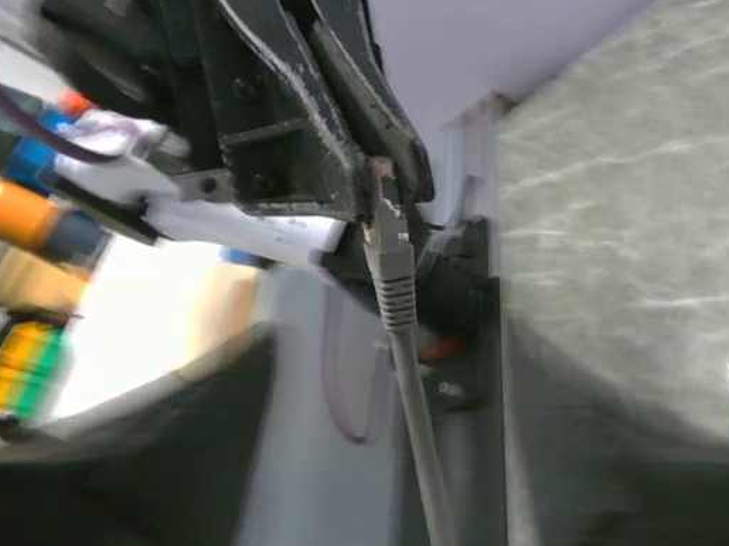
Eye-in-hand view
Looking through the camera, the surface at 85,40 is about 23.8 cm away.
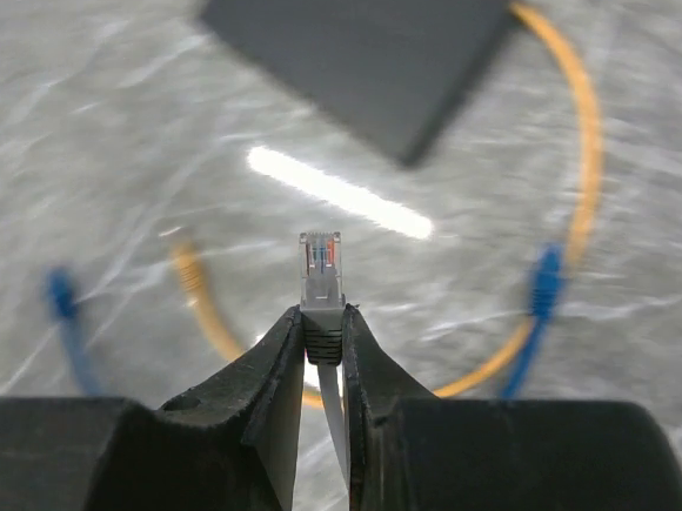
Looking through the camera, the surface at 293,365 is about 11.1 cm away.
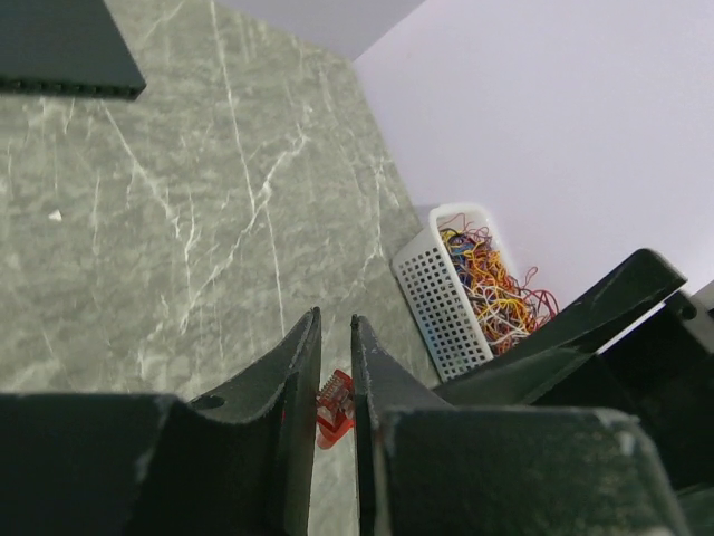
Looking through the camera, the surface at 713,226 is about 61.4 cm away.
